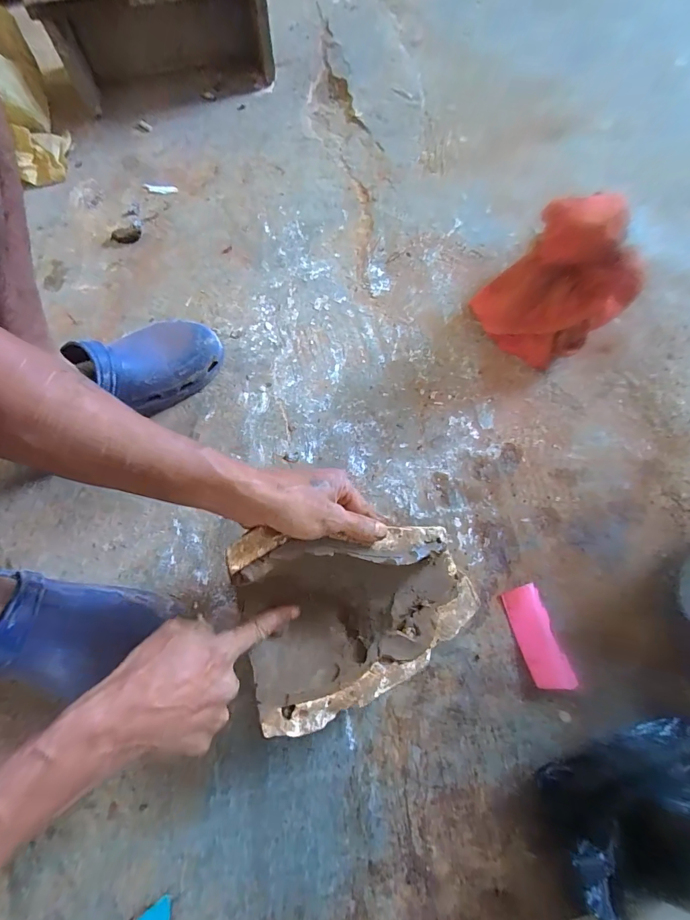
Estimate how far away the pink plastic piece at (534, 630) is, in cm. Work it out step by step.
Opposite edges: (514, 588), (560, 691)
Actual span ≈ 12.7 cm
Apparent span = √((560 - 514)² + (691 - 588)²) = 113 px
Focal length ≈ 400 px
Depth = focal length × actual span / apparent span = 400 × 12.7 / 113 = 45.0 cm
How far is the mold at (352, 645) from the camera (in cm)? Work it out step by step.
Opposite edges: (235, 599), (480, 601)
Actual span ≈ 23.4 cm
Apparent span = √((480 - 235)² + (601 - 599)²) = 245 px
Depth = focal length × actual span / apparent span = 400 × 23.4 / 245 = 38.2 cm
